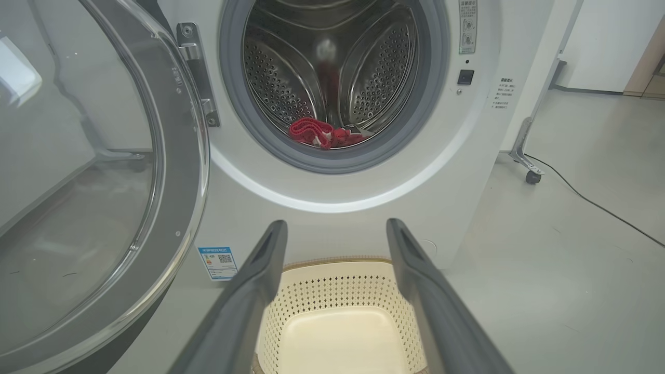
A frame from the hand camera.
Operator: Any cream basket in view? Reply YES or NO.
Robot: YES
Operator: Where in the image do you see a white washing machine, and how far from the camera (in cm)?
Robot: (468, 167), 42 cm
